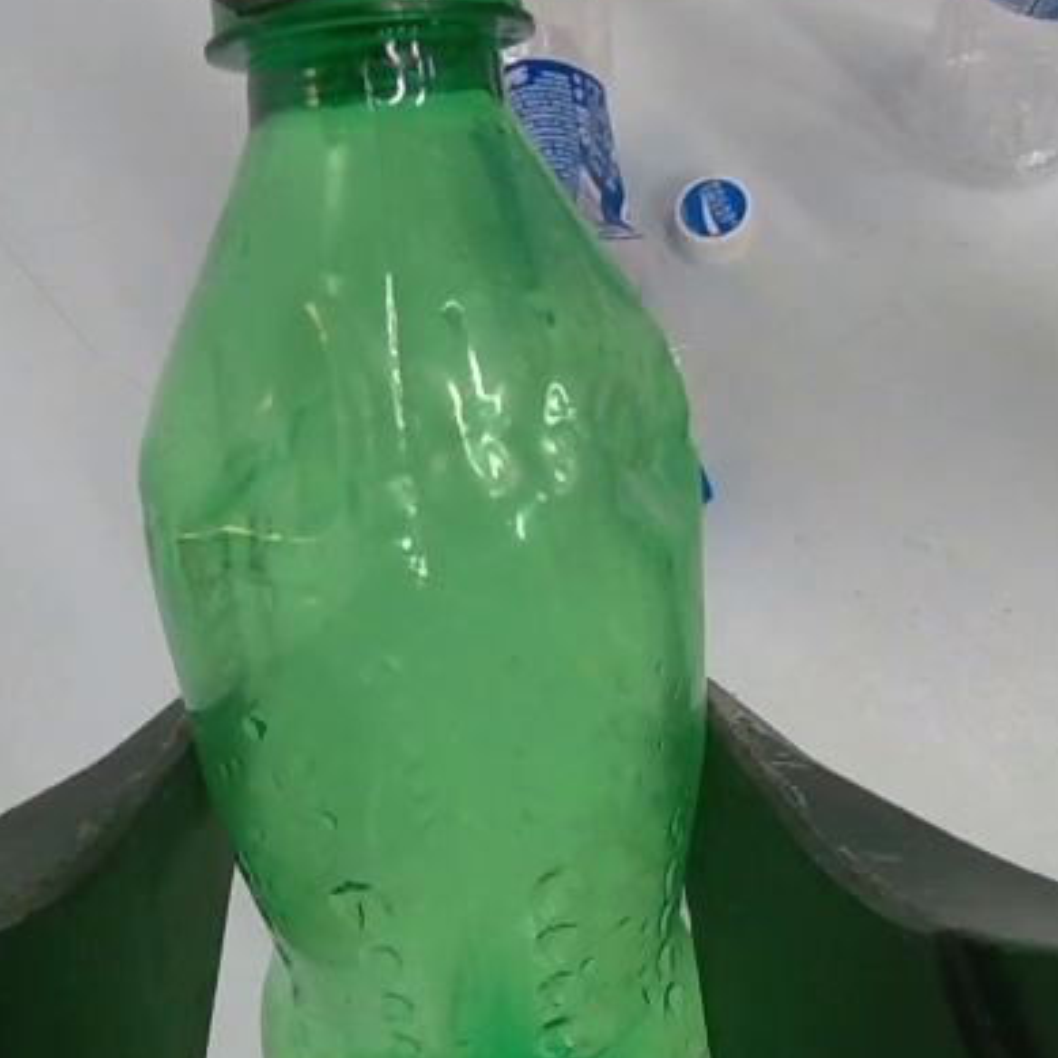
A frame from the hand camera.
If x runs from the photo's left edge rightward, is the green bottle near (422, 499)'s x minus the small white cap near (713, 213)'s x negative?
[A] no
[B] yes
B
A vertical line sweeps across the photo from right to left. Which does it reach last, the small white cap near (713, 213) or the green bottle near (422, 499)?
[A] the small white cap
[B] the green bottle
B
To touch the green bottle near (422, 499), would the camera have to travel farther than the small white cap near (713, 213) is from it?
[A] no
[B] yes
A
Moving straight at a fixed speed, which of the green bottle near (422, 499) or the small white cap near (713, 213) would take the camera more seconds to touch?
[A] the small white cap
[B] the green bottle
A
